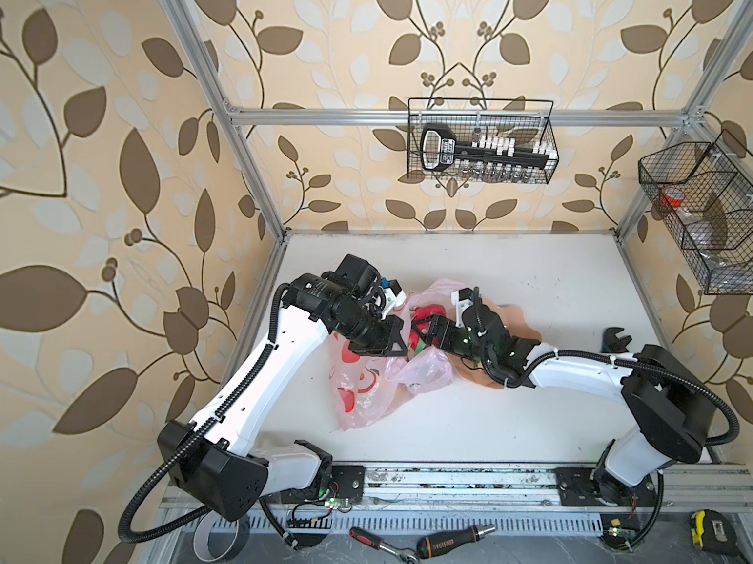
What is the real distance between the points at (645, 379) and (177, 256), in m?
0.913
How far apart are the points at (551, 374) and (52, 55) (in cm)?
89.8
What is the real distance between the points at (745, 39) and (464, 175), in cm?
66.0
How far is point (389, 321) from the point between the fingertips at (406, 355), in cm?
10.6
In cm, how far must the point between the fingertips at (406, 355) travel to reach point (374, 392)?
12.2
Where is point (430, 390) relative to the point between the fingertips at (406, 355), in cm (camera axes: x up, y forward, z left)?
-9.3, 6.9, -4.7
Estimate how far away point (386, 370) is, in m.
0.678
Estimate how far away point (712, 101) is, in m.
0.876
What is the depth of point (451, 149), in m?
0.853
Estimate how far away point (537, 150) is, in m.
0.833
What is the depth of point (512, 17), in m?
0.776
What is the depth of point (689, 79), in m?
0.872
